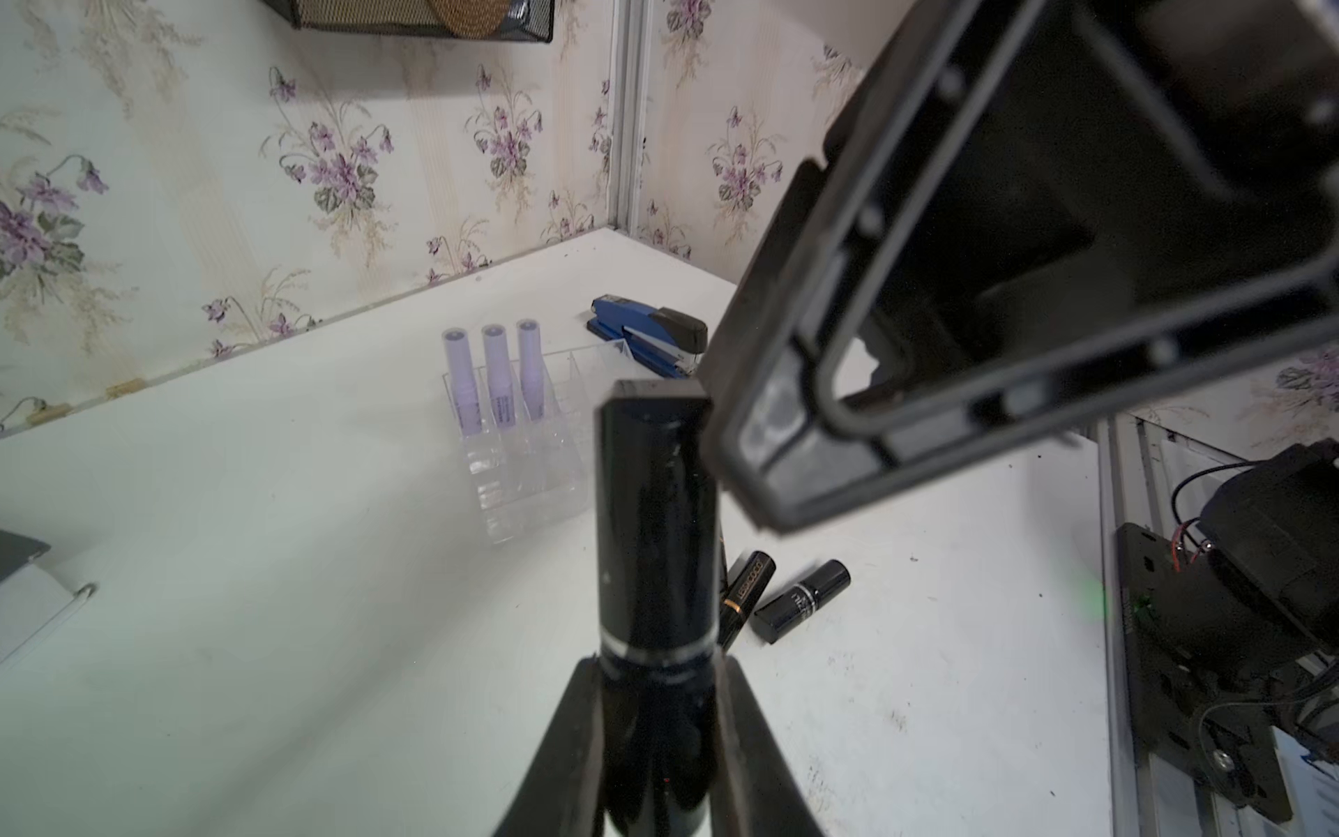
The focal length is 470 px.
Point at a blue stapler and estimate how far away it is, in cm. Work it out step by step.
Position in the image: (667, 335)
Endpoints: (635, 358), (655, 308)
Apparent span = √((655 - 635)² + (358 - 308)²) = 54 px
Physical span ≈ 5.6 cm
Depth = focal length × physical span / apparent span = 470 × 5.6 / 54 = 48.7 cm
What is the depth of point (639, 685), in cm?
7.7
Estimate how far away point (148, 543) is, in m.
0.299
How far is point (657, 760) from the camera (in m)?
0.076
